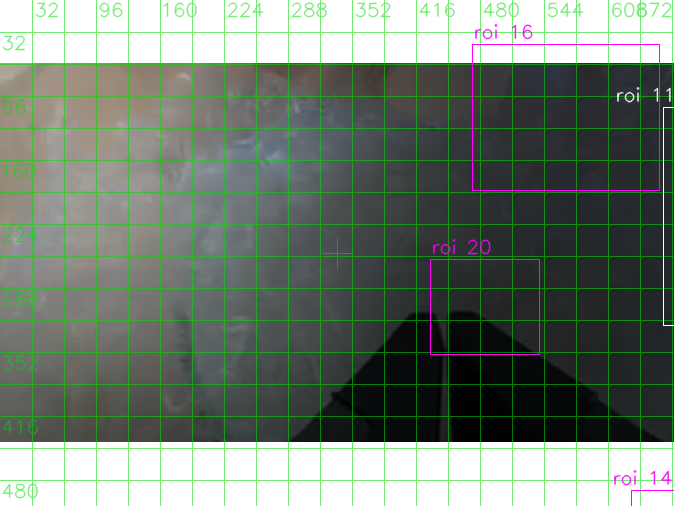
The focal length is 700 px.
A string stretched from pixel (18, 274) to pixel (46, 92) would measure 0.081 m.
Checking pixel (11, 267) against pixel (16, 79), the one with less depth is pixel (11, 267).
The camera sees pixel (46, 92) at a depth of 0.259 m.
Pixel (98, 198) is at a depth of 0.235 m.
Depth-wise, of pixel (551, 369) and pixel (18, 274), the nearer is pixel (551, 369).
